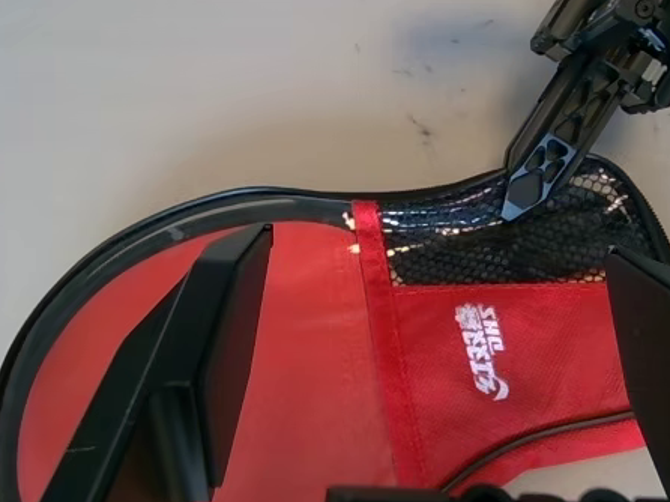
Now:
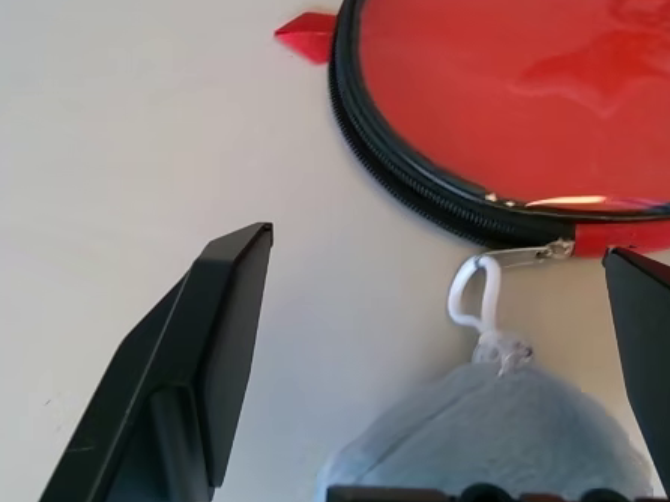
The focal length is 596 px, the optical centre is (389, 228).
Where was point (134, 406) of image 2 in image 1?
on the gripper
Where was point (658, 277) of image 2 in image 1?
on the gripper
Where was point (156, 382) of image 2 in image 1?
on the gripper
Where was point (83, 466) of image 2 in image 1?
on the gripper
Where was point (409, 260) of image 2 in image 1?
out of view
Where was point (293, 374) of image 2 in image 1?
out of view
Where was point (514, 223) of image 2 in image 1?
out of view
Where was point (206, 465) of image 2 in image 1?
on the gripper
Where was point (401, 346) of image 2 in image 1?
out of view
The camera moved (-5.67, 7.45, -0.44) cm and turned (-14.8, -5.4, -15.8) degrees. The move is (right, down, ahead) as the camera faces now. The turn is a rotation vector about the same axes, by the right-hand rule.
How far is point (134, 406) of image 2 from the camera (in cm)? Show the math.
Match in image 1: it moves with the camera, so can't triangulate
Depth ≈ 7.4 cm
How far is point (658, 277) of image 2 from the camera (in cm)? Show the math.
Match in image 1: it moves with the camera, so can't triangulate
Depth ≈ 10.7 cm
